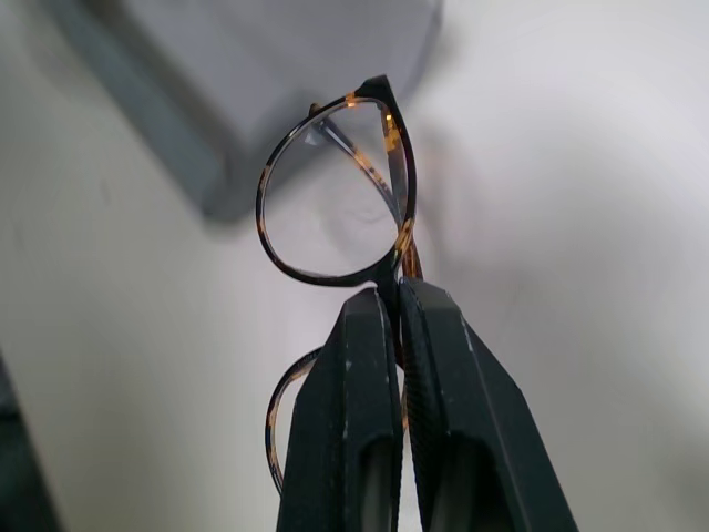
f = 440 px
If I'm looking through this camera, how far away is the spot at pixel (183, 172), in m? 0.180 meters.
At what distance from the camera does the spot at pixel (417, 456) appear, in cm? 7.1 centimeters.
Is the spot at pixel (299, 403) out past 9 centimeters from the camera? No.
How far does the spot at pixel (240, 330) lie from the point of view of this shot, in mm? 155 millimeters.
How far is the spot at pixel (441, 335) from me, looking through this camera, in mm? 72 millimeters.
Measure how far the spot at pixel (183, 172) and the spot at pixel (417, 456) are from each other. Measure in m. 0.152 meters.
